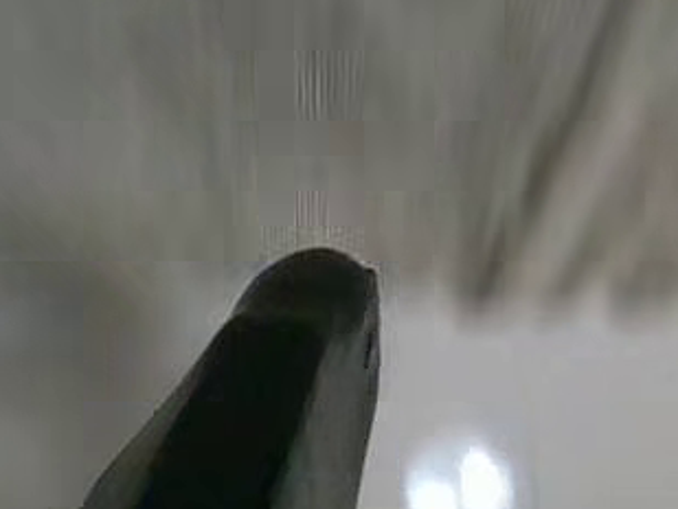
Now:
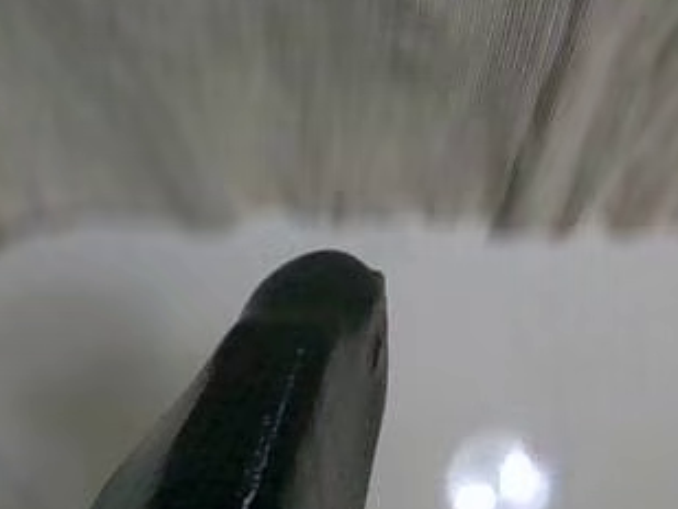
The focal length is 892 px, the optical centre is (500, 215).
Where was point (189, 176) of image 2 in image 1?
[56, 246]
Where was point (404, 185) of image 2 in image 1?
hidden
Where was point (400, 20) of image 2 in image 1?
[339, 53]
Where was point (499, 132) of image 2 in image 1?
[479, 199]
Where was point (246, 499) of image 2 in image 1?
on the gripper
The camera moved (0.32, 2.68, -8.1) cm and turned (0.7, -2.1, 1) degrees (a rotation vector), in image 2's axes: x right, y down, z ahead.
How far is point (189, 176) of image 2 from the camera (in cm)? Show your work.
Same point in image 1: (56, 246)
Lens distortion: small
Corrected for the turn = (56, 246) rotated by (-0.7, 2.1, -1) degrees = (97, 264)
Shift in x = 97 - 189 = -92 px
Pixels from centre = 97 - 500 = -403 px
Depth = (focal length * move right - pixels from centre * move ahead) / shift = (892 * 0.32 - (-403) * (-8.1)) / (-92) = (285.44 - 3264.3) / (-92) = -2978.86 / (-92) = 32.4 cm
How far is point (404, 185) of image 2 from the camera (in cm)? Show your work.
Same point in image 1: hidden, so can't triangulate
Depth by eye ~ 33.3 cm
